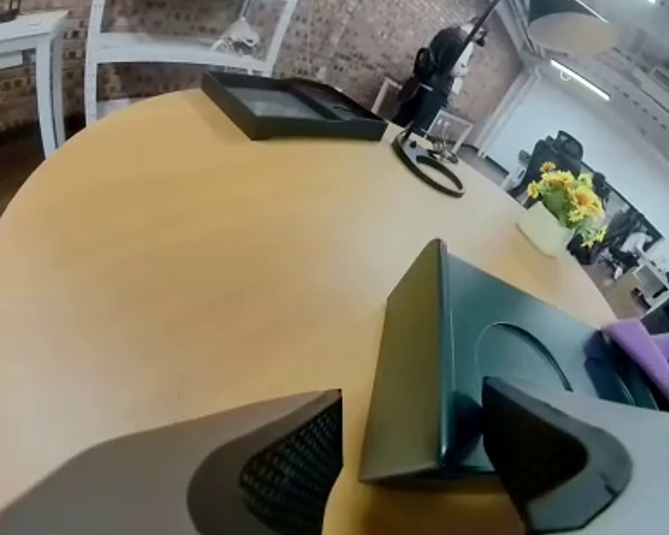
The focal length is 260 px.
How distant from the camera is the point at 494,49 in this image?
2864mm

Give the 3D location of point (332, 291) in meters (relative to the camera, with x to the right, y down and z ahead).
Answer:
(-0.002, 0.020, 0.220)

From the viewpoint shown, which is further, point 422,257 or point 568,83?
point 568,83

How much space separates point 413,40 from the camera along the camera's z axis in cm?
229.2

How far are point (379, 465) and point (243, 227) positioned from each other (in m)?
0.207

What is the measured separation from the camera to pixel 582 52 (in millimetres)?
239

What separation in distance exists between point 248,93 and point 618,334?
677 millimetres

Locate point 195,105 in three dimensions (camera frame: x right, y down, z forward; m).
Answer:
(-0.235, -0.245, 0.375)

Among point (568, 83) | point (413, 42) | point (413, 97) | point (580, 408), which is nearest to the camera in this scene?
point (580, 408)

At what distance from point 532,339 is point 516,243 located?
0.414 metres

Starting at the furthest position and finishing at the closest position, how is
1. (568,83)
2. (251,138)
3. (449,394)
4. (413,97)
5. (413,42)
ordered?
(568,83), (413,42), (413,97), (251,138), (449,394)

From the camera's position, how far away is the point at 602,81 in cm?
206.4

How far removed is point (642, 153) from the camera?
203.8cm

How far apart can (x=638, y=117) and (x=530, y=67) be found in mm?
2270

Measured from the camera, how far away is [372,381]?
17.3 cm

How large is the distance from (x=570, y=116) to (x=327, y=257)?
5.478 metres

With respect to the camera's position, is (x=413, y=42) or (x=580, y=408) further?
(x=413, y=42)

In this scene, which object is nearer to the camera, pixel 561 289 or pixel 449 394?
pixel 449 394

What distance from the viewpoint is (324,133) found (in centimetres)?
42.7

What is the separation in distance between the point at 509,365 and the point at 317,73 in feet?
9.259

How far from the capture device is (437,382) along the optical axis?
0.361ft

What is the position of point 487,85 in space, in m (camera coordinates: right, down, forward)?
(2.535, -3.357, 3.498)

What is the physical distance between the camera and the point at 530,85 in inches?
130.57
